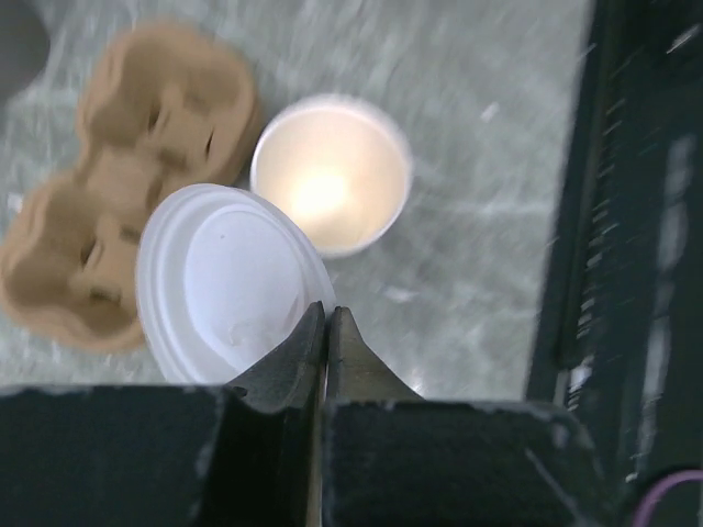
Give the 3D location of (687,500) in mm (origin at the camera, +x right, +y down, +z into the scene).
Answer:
(268, 186, 340)

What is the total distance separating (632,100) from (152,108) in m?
0.407

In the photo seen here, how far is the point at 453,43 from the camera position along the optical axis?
1.238ft

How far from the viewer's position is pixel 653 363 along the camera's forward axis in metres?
0.353

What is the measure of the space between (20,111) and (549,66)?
0.447 metres

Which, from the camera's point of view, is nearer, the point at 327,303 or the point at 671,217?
the point at 327,303

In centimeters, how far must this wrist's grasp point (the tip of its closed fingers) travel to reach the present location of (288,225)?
3.6

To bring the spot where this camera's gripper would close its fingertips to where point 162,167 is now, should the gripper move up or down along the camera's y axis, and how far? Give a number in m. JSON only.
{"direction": "up", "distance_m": 0.081}

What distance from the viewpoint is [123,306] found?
297 millimetres

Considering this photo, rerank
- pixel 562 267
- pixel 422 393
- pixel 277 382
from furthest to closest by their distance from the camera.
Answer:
1. pixel 562 267
2. pixel 422 393
3. pixel 277 382

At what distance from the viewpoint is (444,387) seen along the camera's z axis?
0.340m

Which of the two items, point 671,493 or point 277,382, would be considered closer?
point 277,382

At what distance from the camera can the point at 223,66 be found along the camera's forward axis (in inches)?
11.31

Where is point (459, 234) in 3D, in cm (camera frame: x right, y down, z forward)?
(9.1, -2.6, 35.6)

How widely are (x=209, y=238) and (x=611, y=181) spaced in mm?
356

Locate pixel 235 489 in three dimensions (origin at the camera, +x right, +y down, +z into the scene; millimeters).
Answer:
(-11, 21, 41)

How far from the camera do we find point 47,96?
34.1 centimetres

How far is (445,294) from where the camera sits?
349 millimetres

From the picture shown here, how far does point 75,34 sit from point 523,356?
0.452 metres

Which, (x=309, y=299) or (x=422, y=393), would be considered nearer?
(x=309, y=299)

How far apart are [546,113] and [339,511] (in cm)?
41.7

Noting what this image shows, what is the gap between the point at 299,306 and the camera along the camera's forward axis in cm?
15.6

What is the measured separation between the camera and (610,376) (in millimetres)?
350

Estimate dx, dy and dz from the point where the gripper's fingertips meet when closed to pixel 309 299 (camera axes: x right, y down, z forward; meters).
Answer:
(-0.009, -0.006, 0.004)

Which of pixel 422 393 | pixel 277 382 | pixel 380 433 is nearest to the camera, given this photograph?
pixel 380 433

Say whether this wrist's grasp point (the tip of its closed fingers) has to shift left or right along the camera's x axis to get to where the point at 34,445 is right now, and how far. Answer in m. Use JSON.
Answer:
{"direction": "left", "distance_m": 0.017}

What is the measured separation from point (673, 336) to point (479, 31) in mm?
312
